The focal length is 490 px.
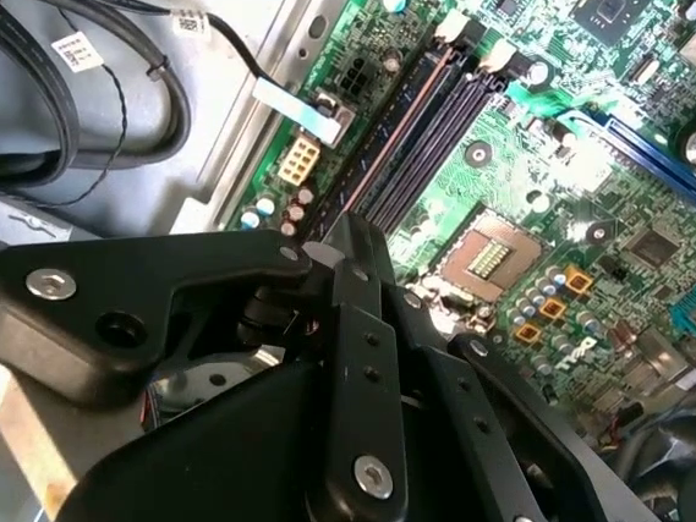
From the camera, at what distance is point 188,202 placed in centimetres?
22.1

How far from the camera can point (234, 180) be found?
0.22 meters

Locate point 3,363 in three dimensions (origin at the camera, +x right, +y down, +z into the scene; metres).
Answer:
(-0.048, 0.014, 0.065)

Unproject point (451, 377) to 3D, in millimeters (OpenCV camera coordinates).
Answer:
(20, 22, 92)

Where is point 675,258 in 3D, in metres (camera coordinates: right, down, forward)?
(0.163, -0.001, 0.241)

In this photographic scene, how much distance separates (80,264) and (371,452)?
2.08 inches

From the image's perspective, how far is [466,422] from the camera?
0.263ft

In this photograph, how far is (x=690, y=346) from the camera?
0.808 feet

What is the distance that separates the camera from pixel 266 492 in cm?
6.2

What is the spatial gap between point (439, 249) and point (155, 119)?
0.14 metres

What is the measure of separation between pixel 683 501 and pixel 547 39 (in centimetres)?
19.8

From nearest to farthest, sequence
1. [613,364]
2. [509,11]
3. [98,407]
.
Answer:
[98,407], [509,11], [613,364]

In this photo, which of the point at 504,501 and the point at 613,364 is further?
the point at 613,364

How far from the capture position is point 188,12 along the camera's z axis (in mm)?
175

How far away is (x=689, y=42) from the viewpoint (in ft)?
0.62

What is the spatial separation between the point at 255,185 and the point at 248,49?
0.06m

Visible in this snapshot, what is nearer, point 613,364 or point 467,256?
point 467,256

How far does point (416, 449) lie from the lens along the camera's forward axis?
0.08 meters

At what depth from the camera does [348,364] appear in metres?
0.08

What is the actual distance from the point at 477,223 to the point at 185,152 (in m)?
0.14

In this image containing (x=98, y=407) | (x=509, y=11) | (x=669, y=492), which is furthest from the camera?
(x=669, y=492)

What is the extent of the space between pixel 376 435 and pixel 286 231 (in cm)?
15.1

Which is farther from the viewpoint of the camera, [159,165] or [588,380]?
[588,380]
